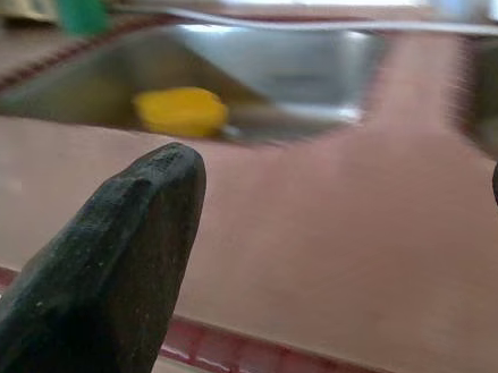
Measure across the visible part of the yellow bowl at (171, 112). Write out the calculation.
True size ~ 13.6 cm
Endpoints: (136, 112), (227, 112)
Size in the image = 227 - 136 = 91 px
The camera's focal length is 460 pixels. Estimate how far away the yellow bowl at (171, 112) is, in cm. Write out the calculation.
Distance from the camera = focal length * true size / size in the image = 460 * 13.6 / 91 = 68.7 cm
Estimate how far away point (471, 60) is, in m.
0.479
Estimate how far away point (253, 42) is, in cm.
66.0
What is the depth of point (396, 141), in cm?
32.5
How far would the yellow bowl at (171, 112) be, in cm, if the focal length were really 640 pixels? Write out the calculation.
Distance from the camera = focal length * true size / size in the image = 640 * 13.6 / 91 = 95.6 cm
